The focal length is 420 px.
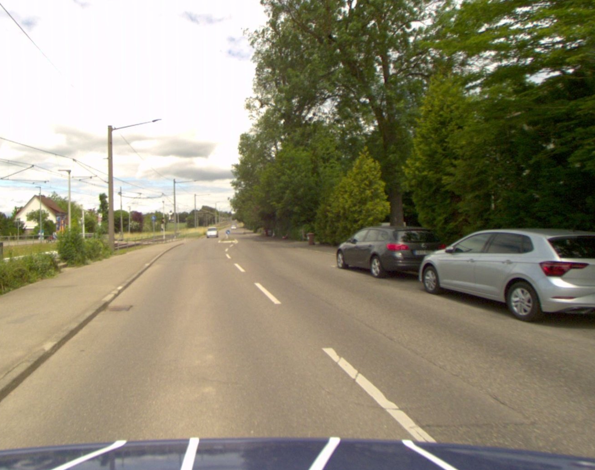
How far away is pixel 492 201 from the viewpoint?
14513mm

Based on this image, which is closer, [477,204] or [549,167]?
[549,167]

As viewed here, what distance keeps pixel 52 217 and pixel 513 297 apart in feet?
260

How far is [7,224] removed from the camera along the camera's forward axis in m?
52.0

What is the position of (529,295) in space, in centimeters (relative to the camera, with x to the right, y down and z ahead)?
(330, 91, 736)

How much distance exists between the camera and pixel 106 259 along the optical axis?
65.0ft

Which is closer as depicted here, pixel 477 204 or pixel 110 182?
pixel 477 204

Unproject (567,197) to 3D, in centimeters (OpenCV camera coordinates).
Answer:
(596, -89, 1157)

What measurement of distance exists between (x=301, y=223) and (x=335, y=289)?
31018 millimetres

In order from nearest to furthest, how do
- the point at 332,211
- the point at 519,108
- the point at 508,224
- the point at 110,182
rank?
the point at 519,108, the point at 508,224, the point at 110,182, the point at 332,211

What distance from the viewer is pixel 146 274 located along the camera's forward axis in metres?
14.2

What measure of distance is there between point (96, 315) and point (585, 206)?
36.6ft

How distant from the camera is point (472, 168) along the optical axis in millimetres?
14705

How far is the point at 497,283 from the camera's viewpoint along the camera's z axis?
26.0 ft

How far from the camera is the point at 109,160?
2648 cm

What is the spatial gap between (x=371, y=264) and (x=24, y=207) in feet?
249

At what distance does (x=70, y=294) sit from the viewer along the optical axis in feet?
30.7

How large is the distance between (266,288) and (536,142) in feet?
26.5

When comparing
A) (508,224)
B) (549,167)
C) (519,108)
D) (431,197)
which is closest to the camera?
(519,108)

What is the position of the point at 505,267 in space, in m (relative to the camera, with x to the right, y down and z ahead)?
(3.22, 0.53, 7.94)

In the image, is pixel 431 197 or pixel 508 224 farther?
pixel 431 197

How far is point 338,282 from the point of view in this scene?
40.2 feet

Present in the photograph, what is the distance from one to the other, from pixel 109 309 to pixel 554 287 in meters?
7.58
